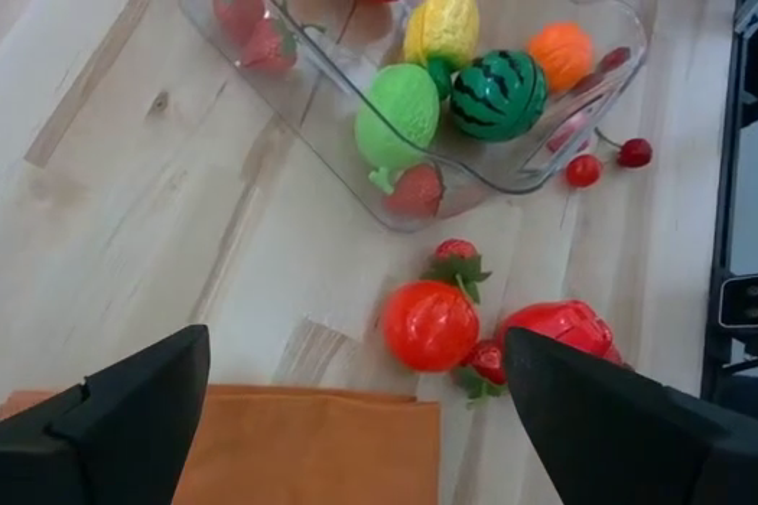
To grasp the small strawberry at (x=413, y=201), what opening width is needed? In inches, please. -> 1.2 in
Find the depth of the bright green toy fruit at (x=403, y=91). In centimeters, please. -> 28.2 cm
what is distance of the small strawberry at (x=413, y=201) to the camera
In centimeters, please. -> 29.5 cm
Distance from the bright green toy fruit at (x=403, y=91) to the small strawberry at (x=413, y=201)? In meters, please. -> 0.067 m
